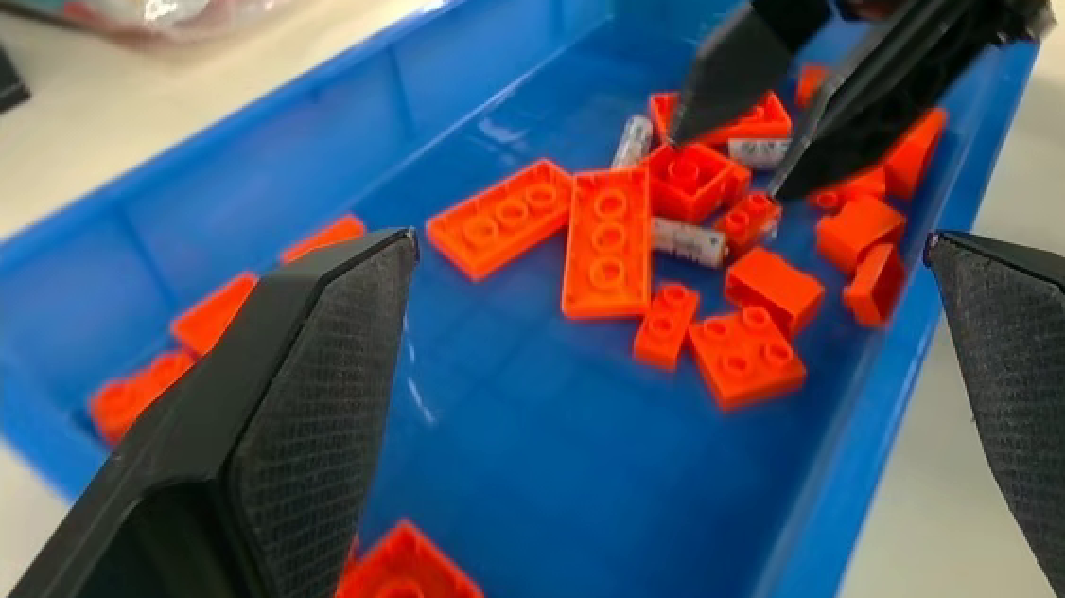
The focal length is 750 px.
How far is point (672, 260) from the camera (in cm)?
27.2
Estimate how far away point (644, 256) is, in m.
0.252
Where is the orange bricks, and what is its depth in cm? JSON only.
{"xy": [606, 237], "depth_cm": 26.1}
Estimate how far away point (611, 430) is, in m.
0.219
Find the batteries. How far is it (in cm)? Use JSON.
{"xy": [693, 241], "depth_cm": 26.7}
